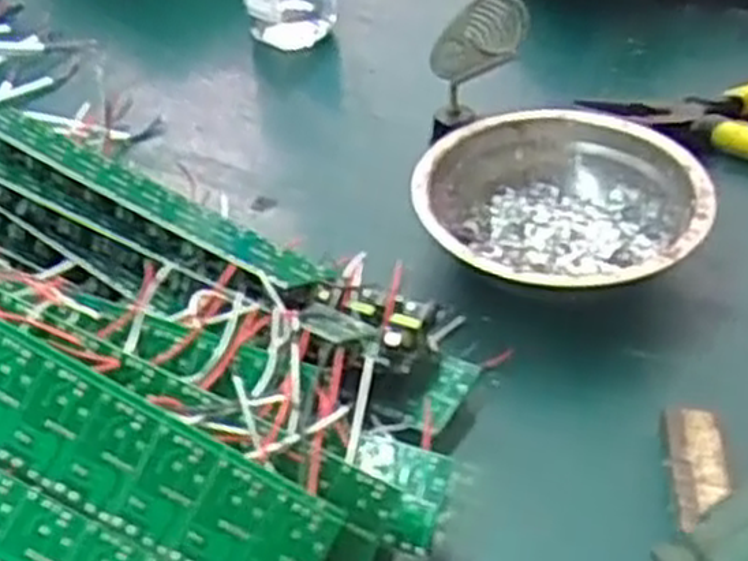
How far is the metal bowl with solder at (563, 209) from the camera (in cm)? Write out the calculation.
Edges: (410, 199), (716, 199)
Actual size ≈ 14.4 cm
Apparent size = 716 - 410 = 306 px
Focal length ≈ 1010 px
Depth = focal length * actual size / apparent size = 1010 * 14.4 / 306 = 47.5 cm
